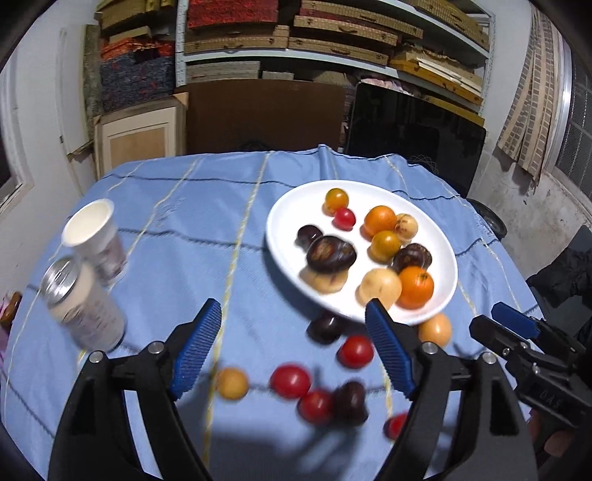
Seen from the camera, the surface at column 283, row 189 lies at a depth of 38.9 centimeters.
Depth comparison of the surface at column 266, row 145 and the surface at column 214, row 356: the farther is the surface at column 266, row 145.
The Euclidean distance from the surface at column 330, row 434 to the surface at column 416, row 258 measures 20.2 centimeters.
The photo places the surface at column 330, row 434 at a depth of 13.7 centimeters.
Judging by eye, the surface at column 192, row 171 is 42.6 centimeters from the camera.
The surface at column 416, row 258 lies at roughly 23.1 centimeters from the camera.
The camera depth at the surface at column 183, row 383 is 6.5 centimeters.
